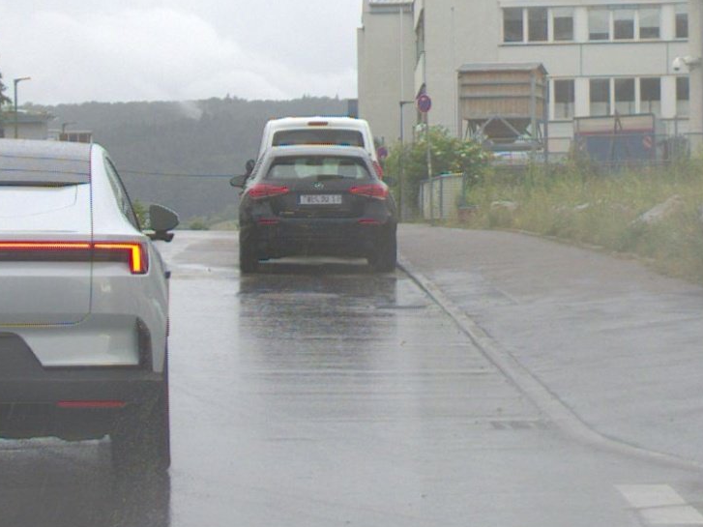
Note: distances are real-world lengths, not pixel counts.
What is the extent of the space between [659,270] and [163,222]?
15335 mm

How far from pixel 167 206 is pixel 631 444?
120 inches

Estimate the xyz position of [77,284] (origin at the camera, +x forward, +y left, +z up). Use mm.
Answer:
(14099, 1164, -92)

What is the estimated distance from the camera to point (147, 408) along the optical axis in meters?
14.2

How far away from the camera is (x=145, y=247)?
14362mm

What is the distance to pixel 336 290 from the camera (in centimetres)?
3696

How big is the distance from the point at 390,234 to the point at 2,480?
23129 mm

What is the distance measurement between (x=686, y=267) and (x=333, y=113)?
13.0 m

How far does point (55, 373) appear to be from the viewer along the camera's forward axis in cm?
1410

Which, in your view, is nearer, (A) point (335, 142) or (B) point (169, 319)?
(B) point (169, 319)

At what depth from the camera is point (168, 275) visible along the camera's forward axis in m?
14.4

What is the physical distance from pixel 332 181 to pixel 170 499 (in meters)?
22.6

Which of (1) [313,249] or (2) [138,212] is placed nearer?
(2) [138,212]

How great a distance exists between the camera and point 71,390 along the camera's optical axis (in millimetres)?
14223

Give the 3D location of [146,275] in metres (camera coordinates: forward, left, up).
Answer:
(14.30, 0.88, -0.05)

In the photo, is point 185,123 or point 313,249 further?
point 313,249

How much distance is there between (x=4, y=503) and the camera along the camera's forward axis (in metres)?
14.0

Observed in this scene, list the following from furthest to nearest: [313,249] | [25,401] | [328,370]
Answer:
[313,249] > [328,370] > [25,401]

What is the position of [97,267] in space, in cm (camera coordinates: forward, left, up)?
(1425, 110, -2)

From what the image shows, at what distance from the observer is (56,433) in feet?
47.3

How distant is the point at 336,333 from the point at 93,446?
905 inches

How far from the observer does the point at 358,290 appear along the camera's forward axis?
37.0 m

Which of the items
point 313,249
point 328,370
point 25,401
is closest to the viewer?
point 25,401
